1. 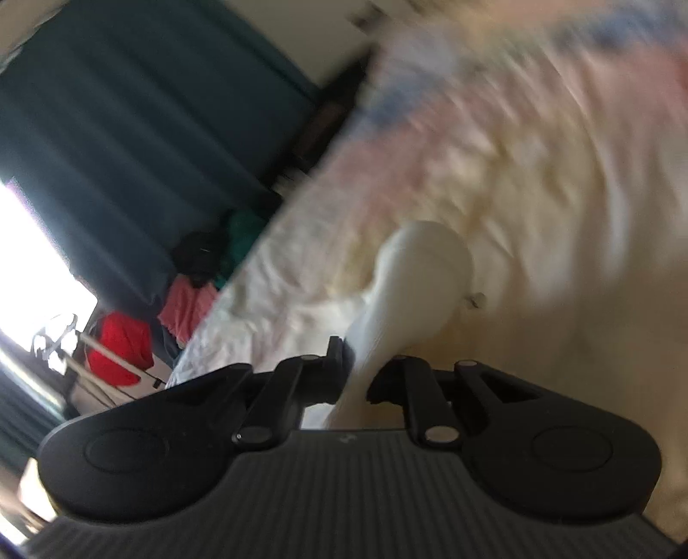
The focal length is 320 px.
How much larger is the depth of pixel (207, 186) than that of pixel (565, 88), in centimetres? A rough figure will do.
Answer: approximately 119 centimetres
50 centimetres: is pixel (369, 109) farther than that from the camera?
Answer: yes
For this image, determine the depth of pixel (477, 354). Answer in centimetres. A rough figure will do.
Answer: approximately 18 centimetres
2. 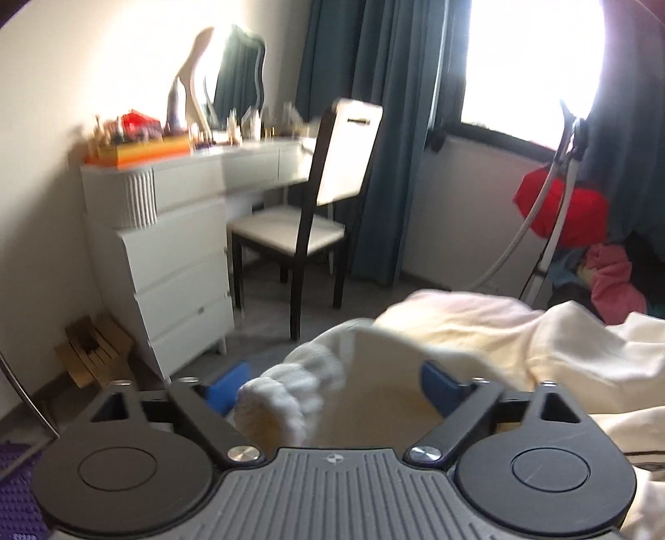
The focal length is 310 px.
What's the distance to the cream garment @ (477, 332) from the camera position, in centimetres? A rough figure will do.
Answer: approximately 37 centimetres
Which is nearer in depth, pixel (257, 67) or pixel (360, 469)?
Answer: pixel (360, 469)
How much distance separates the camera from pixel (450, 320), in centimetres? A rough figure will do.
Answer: approximately 40 centimetres
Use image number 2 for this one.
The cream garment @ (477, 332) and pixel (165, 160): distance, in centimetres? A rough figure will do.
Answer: approximately 80 centimetres
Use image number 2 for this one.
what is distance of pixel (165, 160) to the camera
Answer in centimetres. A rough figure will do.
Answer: approximately 68 centimetres
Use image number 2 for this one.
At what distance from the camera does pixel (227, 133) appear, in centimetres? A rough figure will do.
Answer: approximately 114 centimetres
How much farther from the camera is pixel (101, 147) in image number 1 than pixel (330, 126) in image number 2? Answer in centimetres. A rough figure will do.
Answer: 22 centimetres
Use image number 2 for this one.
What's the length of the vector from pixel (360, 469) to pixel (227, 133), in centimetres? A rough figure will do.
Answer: approximately 136 centimetres
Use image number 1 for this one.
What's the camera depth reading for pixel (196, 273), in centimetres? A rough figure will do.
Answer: approximately 120 centimetres
